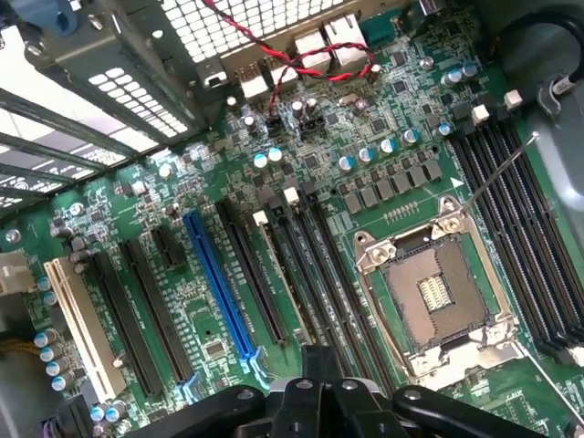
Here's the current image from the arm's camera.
Less than 50 centimetres between the lens and the ram at (x=281, y=270)?
yes
So how far away from us is the spot at (x=38, y=402) in this picture? [cm]
approximately 20.3 centimetres
How much distance separates the camera from the spot at (x=150, y=358)? [cm]
approximately 21.4 centimetres
How far does the camera sit from the spot at (x=147, y=276)? [cm]
approximately 21.3 centimetres
What is the depth value of the spot at (x=438, y=179)? [cm]
approximately 21.6 centimetres
